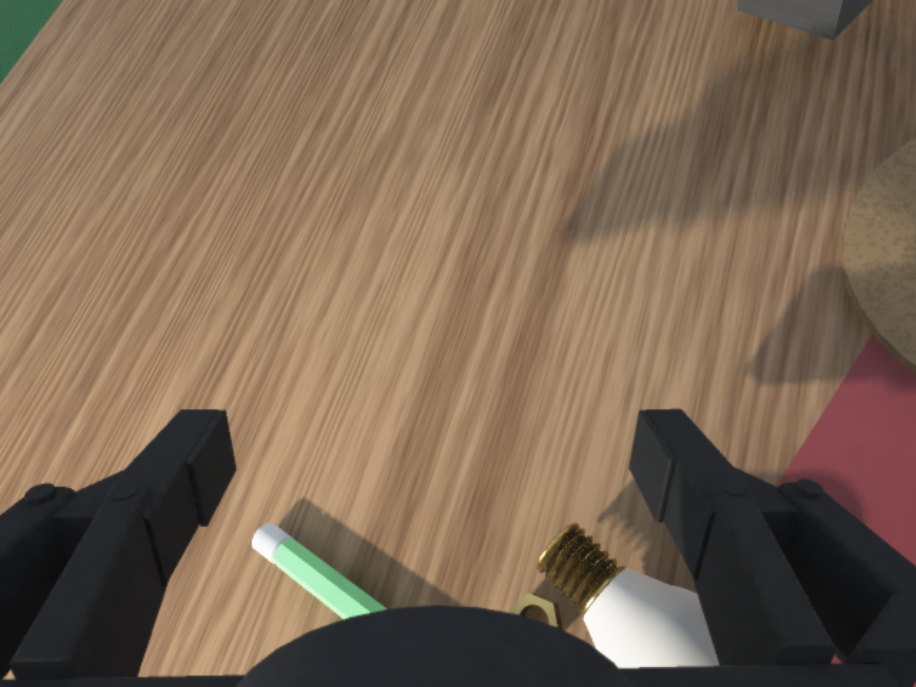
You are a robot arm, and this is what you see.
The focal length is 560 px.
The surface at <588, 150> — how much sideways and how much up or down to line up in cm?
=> Right 6.2 cm / up 5.6 cm
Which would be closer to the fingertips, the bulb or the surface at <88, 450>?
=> The bulb
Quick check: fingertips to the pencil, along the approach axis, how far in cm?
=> 1.8 cm
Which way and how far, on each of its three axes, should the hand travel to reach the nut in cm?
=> Right 2.9 cm / down 5.0 cm / back 0.7 cm
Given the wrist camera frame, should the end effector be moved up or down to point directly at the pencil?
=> Down
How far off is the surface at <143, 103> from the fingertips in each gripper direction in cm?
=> Left 19.1 cm / up 6.8 cm / forward 29.1 cm
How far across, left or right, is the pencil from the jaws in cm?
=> Left 4.1 cm
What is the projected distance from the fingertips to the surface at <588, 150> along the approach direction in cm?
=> 11.7 cm
